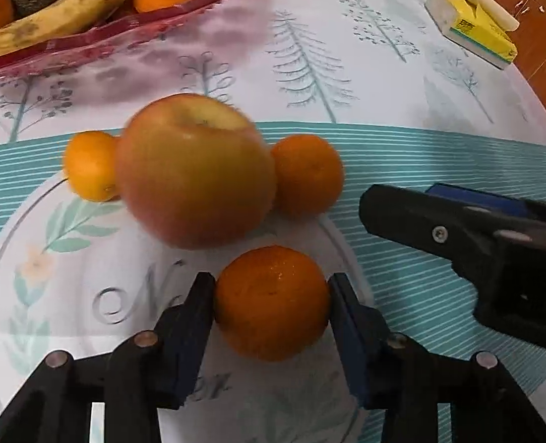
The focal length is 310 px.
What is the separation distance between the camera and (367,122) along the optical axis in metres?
0.202

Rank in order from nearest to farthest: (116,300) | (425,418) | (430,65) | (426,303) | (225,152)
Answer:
(425,418) < (225,152) < (116,300) < (426,303) < (430,65)

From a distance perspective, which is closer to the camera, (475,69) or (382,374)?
(382,374)

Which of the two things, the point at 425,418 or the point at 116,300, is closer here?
the point at 425,418

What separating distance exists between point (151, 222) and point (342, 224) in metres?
0.100

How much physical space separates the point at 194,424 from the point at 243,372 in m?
0.033

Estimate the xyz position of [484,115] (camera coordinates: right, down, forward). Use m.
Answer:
(0.227, -0.110, 0.261)

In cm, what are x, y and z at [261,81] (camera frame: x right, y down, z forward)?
(-0.8, -9.4, 19.4)

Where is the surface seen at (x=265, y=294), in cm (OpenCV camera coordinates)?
(-0.2, 2.4, 10.1)

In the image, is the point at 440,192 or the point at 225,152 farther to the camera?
the point at 440,192

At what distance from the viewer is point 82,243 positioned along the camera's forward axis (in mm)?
126

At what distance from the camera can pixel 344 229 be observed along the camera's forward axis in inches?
6.42

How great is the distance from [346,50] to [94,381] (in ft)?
0.922

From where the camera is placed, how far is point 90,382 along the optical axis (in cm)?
6.3

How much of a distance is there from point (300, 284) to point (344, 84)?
17.2 centimetres

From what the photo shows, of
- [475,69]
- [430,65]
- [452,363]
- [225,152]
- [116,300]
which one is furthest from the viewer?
[475,69]

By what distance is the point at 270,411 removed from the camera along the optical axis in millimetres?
118

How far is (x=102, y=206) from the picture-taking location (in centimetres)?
13.6

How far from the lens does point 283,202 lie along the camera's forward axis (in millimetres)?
139

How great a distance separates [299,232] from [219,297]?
0.063 m

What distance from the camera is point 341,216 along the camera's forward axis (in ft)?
0.543

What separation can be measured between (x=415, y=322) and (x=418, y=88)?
8.03 inches

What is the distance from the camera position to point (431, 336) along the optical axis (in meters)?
0.149
